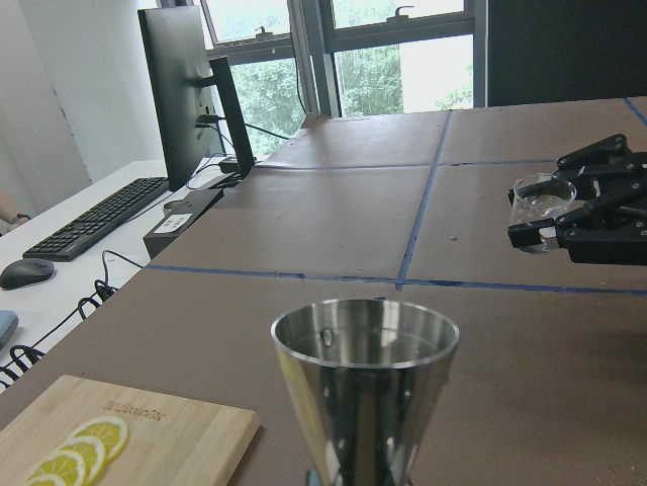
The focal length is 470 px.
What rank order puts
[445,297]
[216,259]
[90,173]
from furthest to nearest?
[90,173] → [216,259] → [445,297]

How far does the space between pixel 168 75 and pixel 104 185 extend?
0.725 metres

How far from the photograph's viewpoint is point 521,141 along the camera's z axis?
3.143 feet

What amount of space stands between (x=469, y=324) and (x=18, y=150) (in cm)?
237.8

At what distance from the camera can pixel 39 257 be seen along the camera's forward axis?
105.0 centimetres

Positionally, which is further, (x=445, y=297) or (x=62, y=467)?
(x=445, y=297)

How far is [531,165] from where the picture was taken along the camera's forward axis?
850 millimetres

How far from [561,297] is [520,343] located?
94 millimetres

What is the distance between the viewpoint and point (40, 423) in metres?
0.445

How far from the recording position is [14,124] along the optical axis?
2.127 m

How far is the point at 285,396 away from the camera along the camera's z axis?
17.92 inches

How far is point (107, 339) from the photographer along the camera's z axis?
22.68 inches

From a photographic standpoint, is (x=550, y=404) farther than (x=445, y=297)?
No

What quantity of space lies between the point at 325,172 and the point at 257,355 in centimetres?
53.9

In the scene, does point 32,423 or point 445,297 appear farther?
point 445,297

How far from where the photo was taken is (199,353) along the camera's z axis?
529mm

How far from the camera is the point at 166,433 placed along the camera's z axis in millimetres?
413

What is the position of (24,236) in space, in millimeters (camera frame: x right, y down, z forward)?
(-757, -23, 1187)

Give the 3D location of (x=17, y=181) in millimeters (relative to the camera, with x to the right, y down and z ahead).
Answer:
(-1472, -307, 2250)

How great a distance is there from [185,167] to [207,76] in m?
0.299

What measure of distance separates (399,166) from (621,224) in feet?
2.020

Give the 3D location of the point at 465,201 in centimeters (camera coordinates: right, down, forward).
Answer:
(22.9, -7.0, 75.9)

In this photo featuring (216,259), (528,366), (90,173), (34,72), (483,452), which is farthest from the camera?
(90,173)
